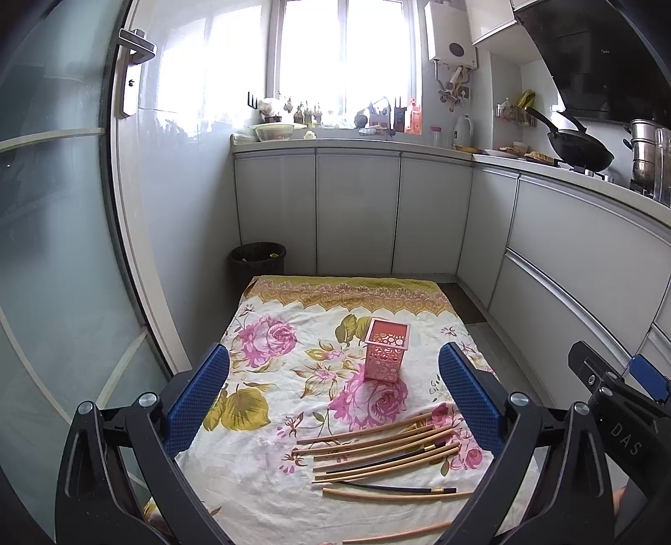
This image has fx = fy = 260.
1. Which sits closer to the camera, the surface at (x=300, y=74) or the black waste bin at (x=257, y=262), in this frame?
It looks like the black waste bin at (x=257, y=262) is nearer.
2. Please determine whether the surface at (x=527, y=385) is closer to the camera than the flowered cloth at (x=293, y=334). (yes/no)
No
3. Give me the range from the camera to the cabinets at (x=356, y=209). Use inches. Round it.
Its depth is about 49 in.
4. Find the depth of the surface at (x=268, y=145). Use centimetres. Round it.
109 cm from the camera.
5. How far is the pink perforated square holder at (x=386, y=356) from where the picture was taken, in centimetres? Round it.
Estimated at 45 cm.
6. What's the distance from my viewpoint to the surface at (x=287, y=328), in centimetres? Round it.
About 63 cm.
